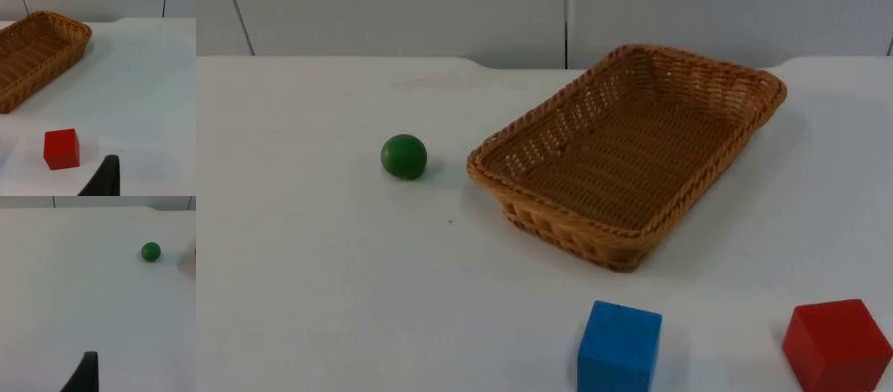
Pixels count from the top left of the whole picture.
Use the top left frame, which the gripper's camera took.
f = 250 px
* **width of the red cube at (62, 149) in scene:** 6 cm
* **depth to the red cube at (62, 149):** 39 cm
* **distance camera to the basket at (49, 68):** 51 cm
